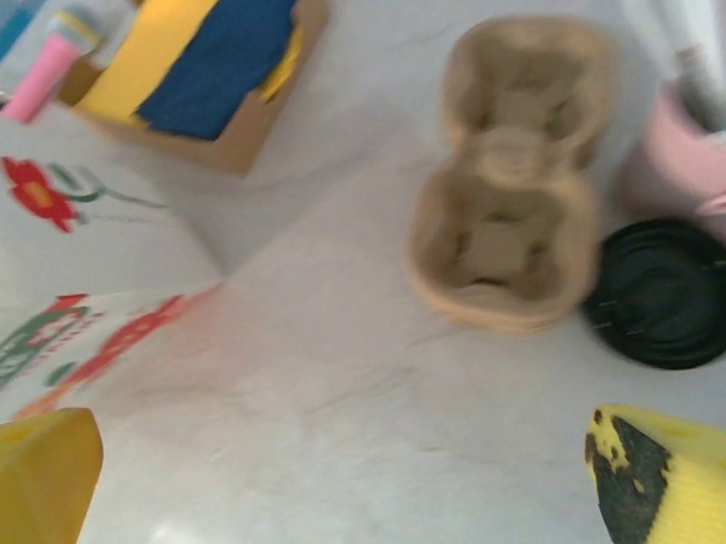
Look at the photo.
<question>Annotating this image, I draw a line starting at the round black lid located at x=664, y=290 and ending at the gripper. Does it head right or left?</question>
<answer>Left.</answer>
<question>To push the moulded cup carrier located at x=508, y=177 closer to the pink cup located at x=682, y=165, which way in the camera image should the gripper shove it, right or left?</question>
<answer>Right.</answer>
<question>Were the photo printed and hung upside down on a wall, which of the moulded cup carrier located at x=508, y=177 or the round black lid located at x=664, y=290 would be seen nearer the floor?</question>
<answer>The moulded cup carrier.</answer>
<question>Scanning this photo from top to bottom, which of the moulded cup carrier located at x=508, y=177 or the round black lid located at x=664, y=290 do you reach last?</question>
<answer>The round black lid.</answer>
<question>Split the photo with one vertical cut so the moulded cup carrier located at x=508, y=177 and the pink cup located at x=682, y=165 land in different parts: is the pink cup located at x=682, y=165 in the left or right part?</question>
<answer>Right.</answer>
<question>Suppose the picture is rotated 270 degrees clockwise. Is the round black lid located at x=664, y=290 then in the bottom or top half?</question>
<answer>Top.</answer>
